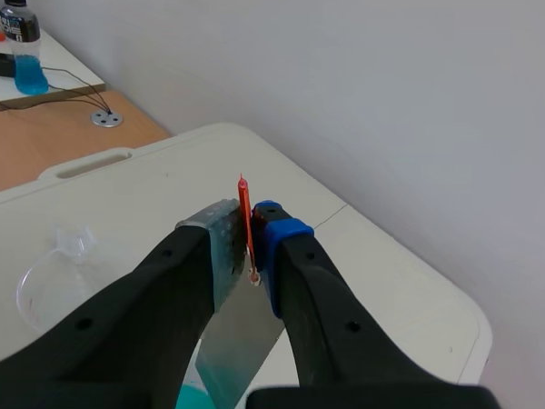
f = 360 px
Distance from the orange handle at (246, 222) to the spot at (423, 321)? Reply in plain English.
About 43.1 cm apart.

Need depth of the spot at (500, 391) from the camera. Reply in plain English.
Around 64.0 cm.

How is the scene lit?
The scene is lit fairly evenly, with soft light and no harsh shadows on the wall.

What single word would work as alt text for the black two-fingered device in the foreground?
Gripper

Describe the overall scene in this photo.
A black gripper with two fingers holds a thin red-orange item above a white plastic table. A clear plastic cup sits on the table to the left, and a bottle of blue liquid stands on another surface in the upper left. A plain pale wall fills the background.

I'm wondering how far the spot at (500, 391) is from the spot at (362, 234). Reply in plain English.
Roughly 42.1 cm in a straight line.

Need the closer of the spot at (362, 234) and the spot at (364, 294) to the camera. Reply in plain English.
Going with the spot at (364, 294).

